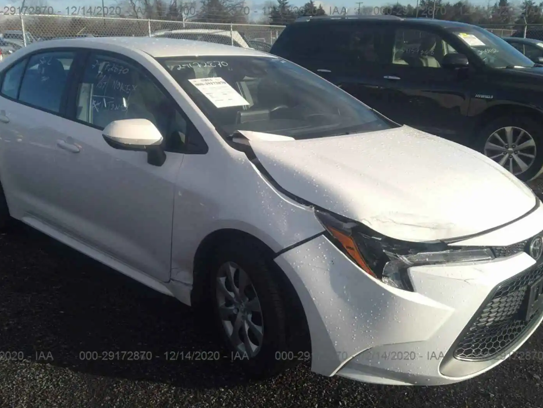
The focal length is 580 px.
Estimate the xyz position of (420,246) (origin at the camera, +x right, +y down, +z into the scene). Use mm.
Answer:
(616, 176, 2398)

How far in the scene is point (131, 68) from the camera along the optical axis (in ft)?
11.5

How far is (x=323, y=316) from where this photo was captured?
2402 mm

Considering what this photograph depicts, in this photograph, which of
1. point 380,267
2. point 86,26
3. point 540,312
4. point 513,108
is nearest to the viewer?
point 380,267

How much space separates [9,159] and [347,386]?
2.91 metres

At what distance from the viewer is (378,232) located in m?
2.39

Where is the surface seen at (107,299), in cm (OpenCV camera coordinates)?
(-105, 61, 371)

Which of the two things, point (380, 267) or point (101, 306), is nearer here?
point (380, 267)

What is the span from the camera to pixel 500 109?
666 centimetres

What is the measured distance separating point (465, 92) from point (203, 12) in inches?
902

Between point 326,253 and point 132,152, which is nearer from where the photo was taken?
point 326,253

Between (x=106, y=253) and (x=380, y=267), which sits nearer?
(x=380, y=267)

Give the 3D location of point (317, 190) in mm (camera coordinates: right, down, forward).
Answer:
(202, -59, 2544)

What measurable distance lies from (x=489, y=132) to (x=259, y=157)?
4701 millimetres

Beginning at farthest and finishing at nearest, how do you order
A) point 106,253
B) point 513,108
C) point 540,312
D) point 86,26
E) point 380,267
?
1. point 86,26
2. point 513,108
3. point 106,253
4. point 540,312
5. point 380,267

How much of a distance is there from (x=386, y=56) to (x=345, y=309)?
5.54m

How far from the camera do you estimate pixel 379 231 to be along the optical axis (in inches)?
94.0

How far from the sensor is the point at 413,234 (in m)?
2.41

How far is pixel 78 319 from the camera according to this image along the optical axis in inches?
135

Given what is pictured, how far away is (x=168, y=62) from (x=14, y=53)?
6.19ft

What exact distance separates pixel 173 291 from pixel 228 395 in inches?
26.4

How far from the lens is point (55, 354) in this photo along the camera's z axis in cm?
307

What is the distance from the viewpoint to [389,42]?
730cm
